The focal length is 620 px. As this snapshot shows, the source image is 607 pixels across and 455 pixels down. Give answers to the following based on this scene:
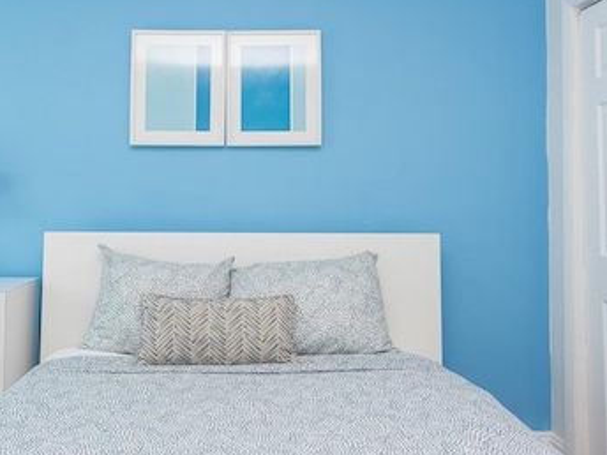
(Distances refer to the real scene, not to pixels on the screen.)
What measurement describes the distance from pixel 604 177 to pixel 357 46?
1.17m

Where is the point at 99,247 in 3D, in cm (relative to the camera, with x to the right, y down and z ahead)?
(-88, 9, 263)

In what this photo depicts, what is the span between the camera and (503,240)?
292 centimetres

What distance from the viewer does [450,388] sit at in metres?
1.82

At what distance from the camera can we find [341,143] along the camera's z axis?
2.87 m

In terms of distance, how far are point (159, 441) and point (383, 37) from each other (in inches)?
85.1

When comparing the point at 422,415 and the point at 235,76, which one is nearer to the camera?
the point at 422,415

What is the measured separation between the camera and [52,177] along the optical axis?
2753 millimetres

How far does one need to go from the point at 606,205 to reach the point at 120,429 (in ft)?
6.79

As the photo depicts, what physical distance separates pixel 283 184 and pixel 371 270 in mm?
591

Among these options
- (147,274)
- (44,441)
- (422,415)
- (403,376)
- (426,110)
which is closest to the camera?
(44,441)

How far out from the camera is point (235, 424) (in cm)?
148

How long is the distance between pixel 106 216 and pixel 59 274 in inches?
13.1

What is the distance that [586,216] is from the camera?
272 centimetres

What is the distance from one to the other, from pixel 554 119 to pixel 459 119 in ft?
1.32

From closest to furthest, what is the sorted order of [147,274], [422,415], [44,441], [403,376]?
1. [44,441]
2. [422,415]
3. [403,376]
4. [147,274]

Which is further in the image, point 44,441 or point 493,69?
point 493,69

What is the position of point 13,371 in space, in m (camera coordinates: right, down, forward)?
(-1.17, 0.58, 2.39)

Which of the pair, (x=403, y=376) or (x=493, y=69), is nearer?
(x=403, y=376)

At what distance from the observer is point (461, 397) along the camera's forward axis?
67.9 inches

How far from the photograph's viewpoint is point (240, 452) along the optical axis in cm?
130

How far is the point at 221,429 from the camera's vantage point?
144 centimetres

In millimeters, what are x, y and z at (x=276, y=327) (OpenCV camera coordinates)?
(-97, 348, 2149)
